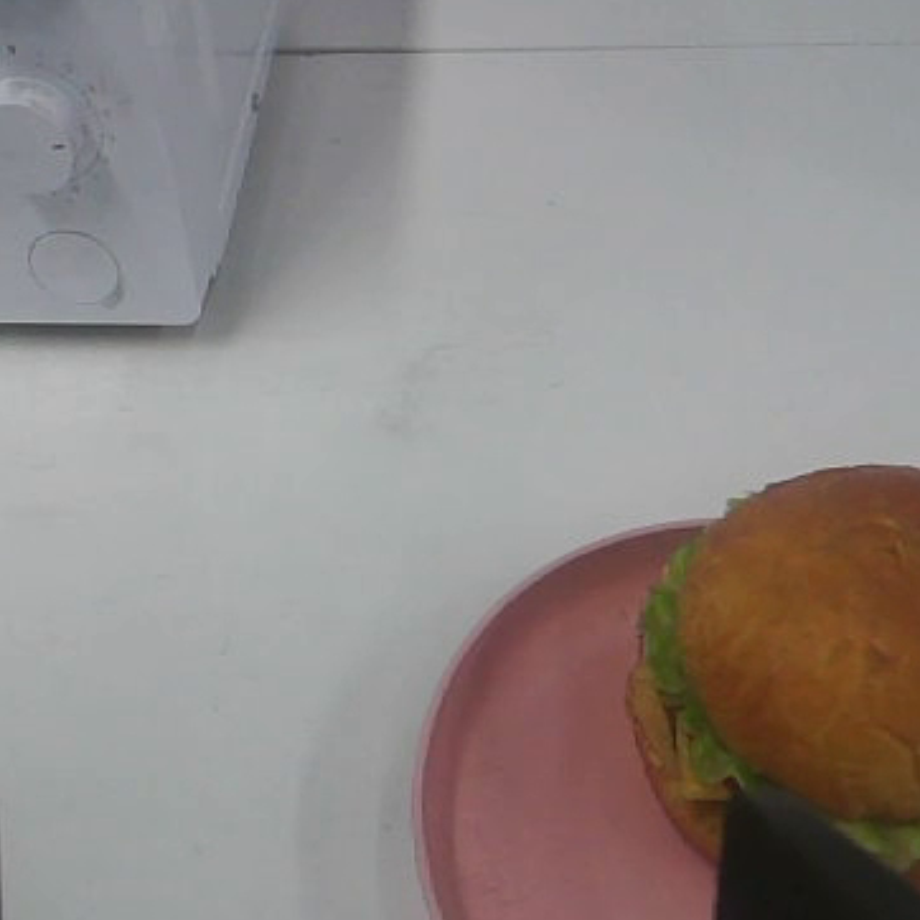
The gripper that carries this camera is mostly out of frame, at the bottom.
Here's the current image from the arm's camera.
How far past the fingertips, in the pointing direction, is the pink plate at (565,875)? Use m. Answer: 0.211 meters
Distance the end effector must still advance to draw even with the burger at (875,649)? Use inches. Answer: 6.7 inches
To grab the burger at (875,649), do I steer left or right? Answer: Right
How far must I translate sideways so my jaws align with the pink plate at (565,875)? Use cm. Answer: Right 6.4 centimeters
